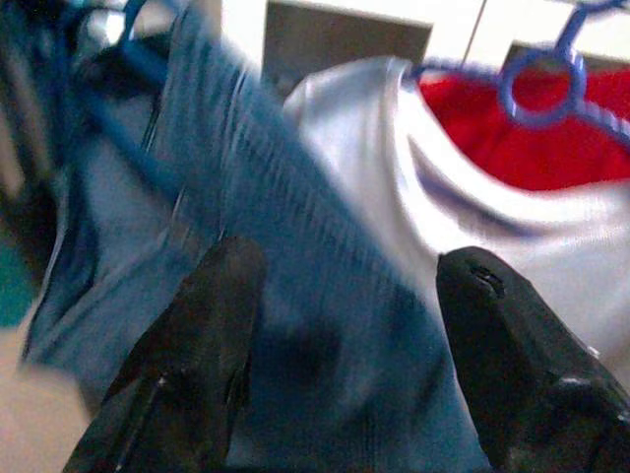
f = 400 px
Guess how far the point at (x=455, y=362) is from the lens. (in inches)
about 3.6in
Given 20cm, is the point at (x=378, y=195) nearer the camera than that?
no
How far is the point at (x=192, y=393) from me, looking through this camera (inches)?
about 2.4in
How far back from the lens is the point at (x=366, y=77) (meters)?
about 0.285m
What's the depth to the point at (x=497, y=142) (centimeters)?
about 29.6cm
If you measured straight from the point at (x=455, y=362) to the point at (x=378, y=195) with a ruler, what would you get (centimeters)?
about 21.2cm
